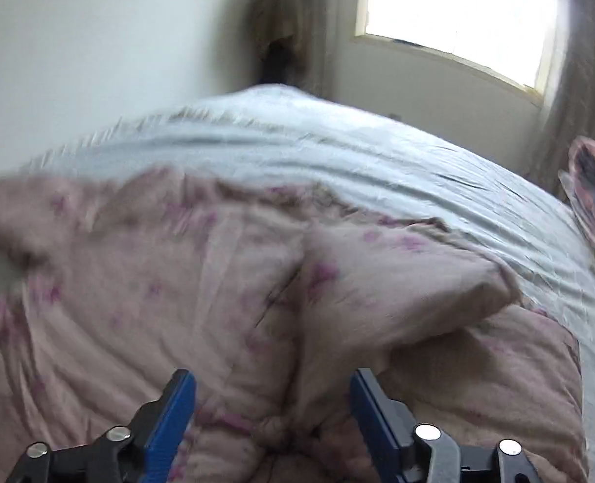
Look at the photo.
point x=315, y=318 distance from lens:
16.3 cm.
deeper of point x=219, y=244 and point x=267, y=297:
Point x=219, y=244.
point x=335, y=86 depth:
208.8 cm.
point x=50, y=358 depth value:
13.2 cm.
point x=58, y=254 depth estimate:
20.6 cm.
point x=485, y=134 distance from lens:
165.5 cm.
